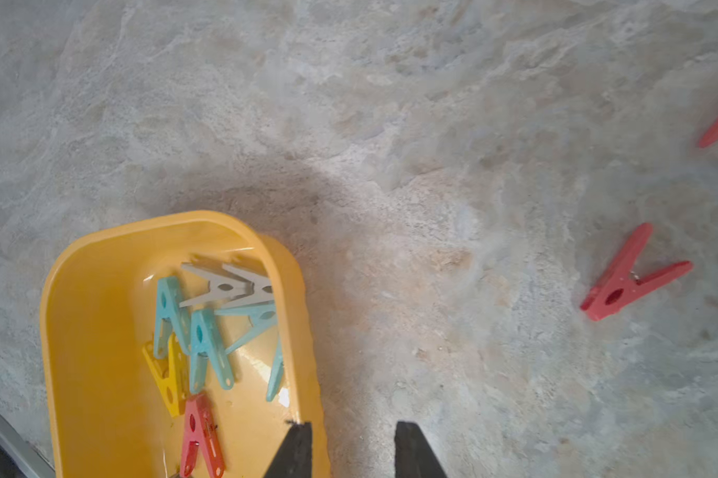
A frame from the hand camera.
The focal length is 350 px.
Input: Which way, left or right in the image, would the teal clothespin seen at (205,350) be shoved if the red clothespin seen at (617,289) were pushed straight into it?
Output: left
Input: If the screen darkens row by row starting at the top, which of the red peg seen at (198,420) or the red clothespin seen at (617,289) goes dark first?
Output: the red clothespin
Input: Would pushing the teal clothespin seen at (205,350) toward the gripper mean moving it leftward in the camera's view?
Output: no
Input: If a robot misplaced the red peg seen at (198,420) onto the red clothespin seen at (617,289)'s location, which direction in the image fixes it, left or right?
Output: left
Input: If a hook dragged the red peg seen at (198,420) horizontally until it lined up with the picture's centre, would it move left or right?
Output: right
